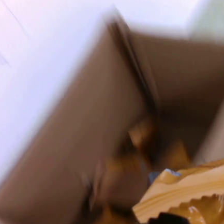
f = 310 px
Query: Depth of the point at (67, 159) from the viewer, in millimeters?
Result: 422 millimeters
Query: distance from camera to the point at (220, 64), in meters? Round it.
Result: 0.39 meters
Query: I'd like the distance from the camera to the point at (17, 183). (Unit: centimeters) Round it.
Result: 36 centimeters
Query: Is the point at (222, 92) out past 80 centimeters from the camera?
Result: no
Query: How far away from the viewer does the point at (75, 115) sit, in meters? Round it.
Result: 0.41 meters
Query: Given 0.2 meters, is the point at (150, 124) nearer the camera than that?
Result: no
